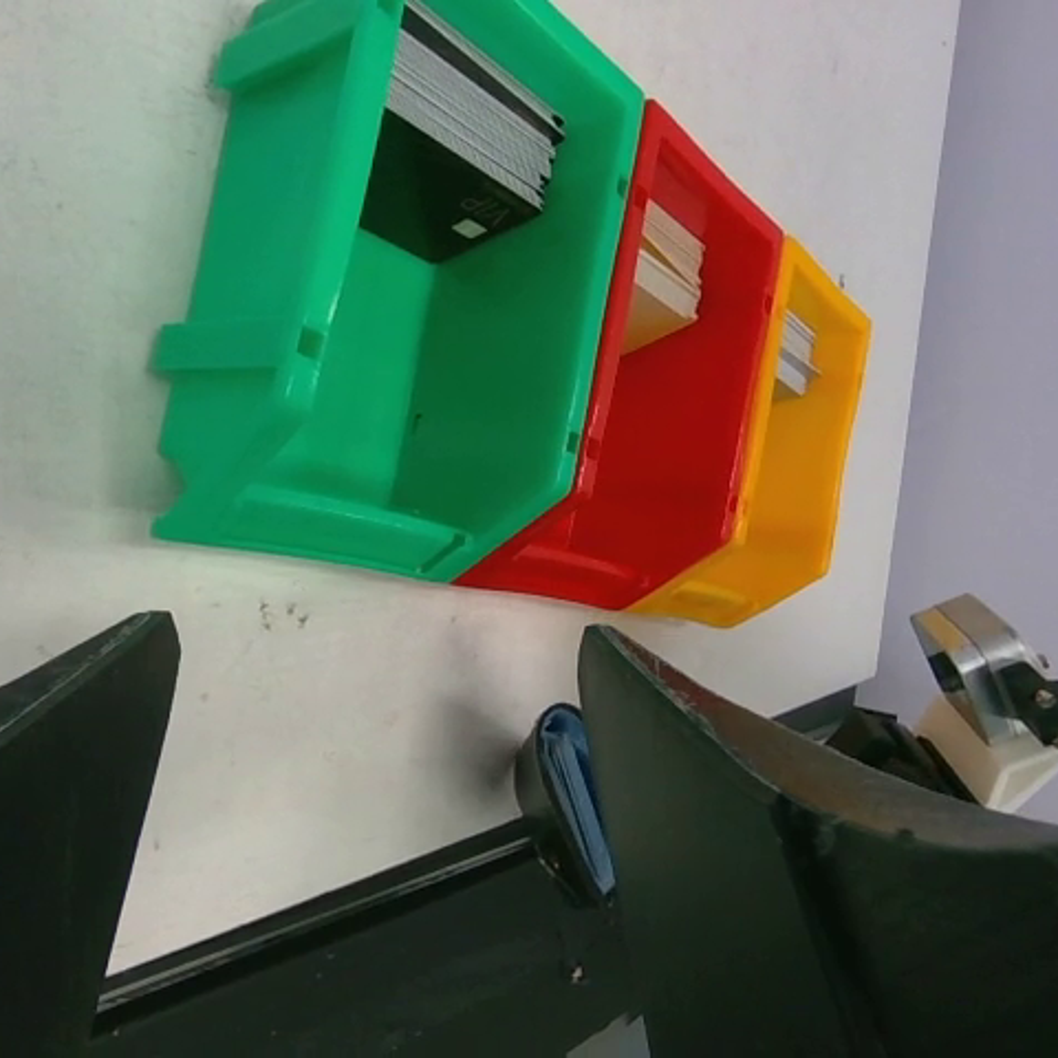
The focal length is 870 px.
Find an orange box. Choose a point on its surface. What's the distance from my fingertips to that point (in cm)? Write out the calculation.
Where the fingertips would meet: pixel (374, 638), depth ≈ 14.9 cm
Orange box: pixel (816, 497), depth ≈ 46.2 cm
Ahead = object depth - fingertip depth = 46.2 - 14.9 = 31.3 cm
Right of the fingertips ≈ 22.7 cm
Down from the fingertips ≈ -4.0 cm
Straight-line distance = √(ahead² + right² + down²) = √(31.3² + 22.7² + (-4.0)²) = 38.9 cm
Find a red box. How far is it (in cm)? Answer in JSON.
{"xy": [684, 474], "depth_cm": 38.8}
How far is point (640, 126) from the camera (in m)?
0.295
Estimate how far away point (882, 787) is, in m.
0.079
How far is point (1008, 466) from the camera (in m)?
0.733
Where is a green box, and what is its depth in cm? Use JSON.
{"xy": [430, 419], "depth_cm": 33.1}
